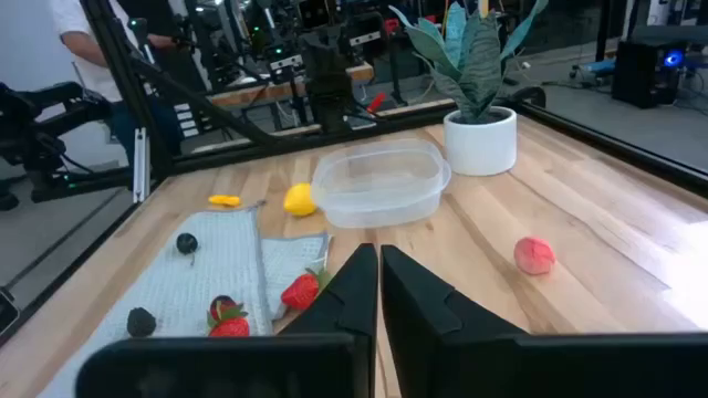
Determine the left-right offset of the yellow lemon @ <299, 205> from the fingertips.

left: 7.9 centimeters

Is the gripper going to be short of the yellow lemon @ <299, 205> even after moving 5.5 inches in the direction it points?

yes

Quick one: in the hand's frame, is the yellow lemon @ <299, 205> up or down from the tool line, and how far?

down: 11.3 centimeters

